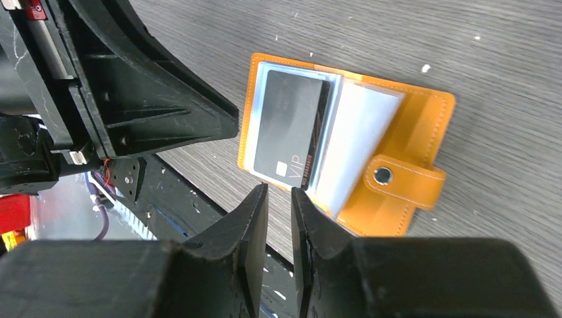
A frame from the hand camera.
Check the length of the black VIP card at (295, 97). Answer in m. Tip to tip, the black VIP card at (295, 97) measures about 0.085 metres.
